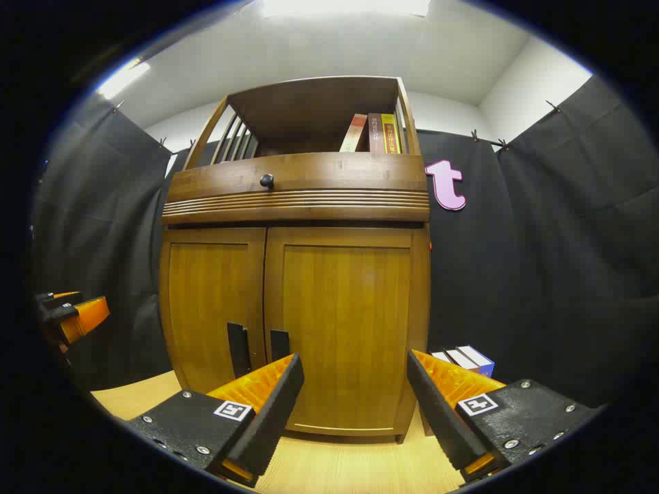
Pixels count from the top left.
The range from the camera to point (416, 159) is 0.383 meters.
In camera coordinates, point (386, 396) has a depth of 0.318 meters.
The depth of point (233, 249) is 0.405 meters.
